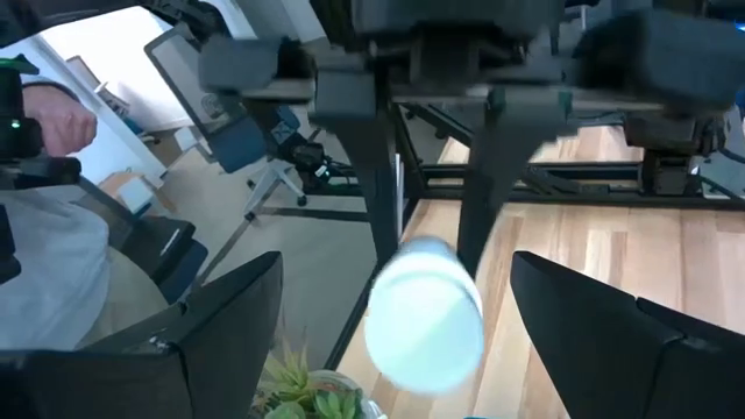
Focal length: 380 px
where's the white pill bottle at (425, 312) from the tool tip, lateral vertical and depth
0.6 cm to the right; 1.4 cm down; 0.1 cm back
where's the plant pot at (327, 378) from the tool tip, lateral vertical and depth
5.2 cm to the left; 22.5 cm down; 18.4 cm forward
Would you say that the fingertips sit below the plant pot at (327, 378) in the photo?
no
